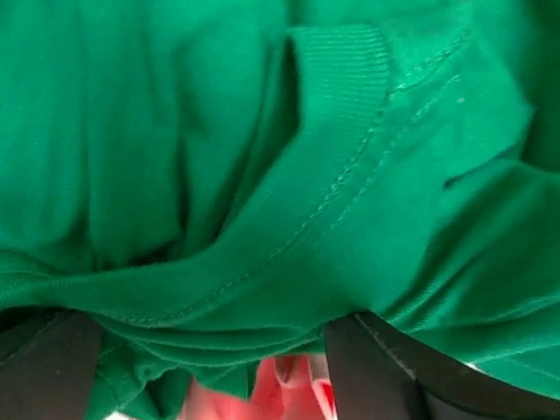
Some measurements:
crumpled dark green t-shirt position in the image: x=252, y=121
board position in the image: Board not visible.
